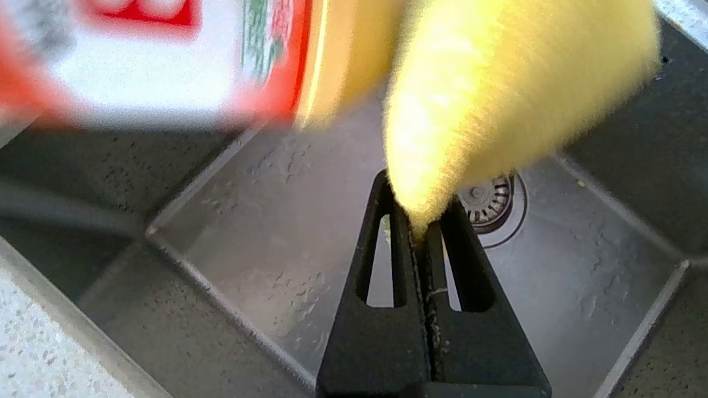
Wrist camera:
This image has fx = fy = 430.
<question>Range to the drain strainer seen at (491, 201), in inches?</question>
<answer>Maybe 19.3 inches.</answer>
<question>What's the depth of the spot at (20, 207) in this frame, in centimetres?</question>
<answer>It's about 27.9 centimetres away.</answer>
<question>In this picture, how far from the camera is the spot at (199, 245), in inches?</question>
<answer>Somewhere near 17.4 inches.</answer>
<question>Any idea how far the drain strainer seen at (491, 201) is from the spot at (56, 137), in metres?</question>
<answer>It comes to 0.414 metres.</answer>
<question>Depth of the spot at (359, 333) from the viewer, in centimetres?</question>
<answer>The camera is 7.8 centimetres from the spot at (359, 333).</answer>
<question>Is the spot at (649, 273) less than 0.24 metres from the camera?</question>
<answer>No.</answer>
